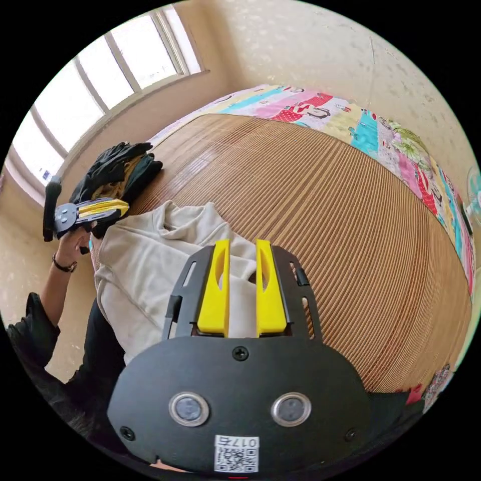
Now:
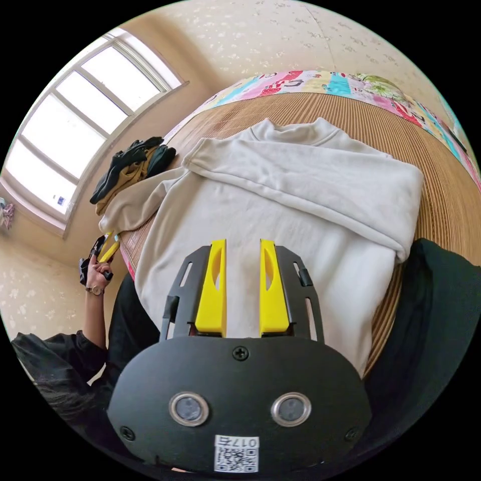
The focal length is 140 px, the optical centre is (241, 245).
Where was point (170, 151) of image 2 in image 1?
[155, 165]
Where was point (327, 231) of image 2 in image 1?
hidden
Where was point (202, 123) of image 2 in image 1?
[201, 132]
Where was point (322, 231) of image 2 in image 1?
hidden
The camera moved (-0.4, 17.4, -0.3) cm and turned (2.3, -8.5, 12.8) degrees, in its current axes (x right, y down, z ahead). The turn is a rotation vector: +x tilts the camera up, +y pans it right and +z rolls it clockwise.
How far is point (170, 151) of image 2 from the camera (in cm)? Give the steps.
In image 1: (155, 165)
Lens distortion: too large to triangulate
Depth ~ 42.2 cm
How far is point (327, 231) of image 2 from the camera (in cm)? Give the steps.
In image 1: hidden, so can't triangulate
Depth ~ 14.4 cm
